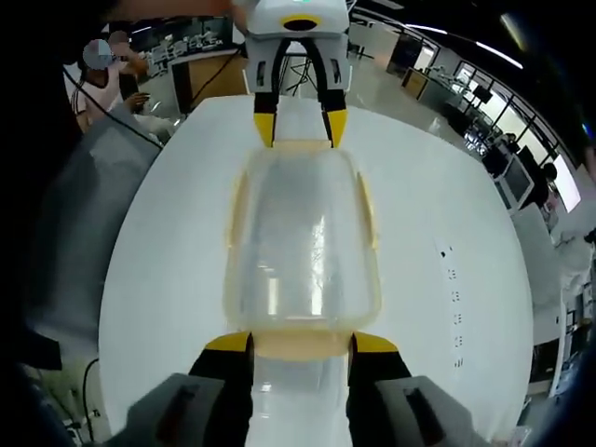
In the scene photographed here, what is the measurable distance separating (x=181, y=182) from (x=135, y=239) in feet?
0.418

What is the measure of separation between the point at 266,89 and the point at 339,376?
327 mm

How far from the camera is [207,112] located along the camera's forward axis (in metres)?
0.411

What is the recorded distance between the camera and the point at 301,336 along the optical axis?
0.109 metres

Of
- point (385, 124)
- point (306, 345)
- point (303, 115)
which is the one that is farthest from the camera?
point (385, 124)

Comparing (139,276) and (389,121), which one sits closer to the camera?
(139,276)

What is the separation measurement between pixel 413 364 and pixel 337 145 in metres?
0.308

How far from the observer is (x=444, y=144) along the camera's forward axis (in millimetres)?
538

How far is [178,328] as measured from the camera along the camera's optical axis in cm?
19.4

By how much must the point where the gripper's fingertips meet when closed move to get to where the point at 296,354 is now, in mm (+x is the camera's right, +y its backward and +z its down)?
(-13, 18, 17)

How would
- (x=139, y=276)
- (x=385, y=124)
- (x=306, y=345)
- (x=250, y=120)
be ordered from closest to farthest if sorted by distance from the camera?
1. (x=306, y=345)
2. (x=139, y=276)
3. (x=250, y=120)
4. (x=385, y=124)

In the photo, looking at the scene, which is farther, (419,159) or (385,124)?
(385,124)

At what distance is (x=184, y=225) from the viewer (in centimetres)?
25.7

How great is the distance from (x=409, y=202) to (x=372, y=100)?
3081mm

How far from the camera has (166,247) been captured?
23.8 centimetres

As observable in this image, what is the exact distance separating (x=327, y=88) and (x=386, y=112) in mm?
2989

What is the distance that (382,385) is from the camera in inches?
2.13

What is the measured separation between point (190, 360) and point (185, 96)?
2.338m

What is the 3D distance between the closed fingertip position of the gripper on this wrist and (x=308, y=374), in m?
0.122

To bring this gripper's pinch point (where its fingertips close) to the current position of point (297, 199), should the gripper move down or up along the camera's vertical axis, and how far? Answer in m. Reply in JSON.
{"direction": "up", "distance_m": 0.098}

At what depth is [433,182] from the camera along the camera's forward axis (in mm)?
390

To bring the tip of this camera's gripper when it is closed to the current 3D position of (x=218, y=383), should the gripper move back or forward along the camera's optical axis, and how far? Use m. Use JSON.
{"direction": "back", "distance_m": 0.073}

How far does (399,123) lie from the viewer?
51.6cm

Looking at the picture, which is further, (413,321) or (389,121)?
(389,121)

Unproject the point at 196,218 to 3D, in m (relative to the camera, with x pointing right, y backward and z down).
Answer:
(-0.153, -0.265, -0.033)

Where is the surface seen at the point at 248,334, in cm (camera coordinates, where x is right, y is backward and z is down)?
(-2.9, -9.9, 5.3)

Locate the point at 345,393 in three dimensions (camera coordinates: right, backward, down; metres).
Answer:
(0.057, -0.184, 0.190)
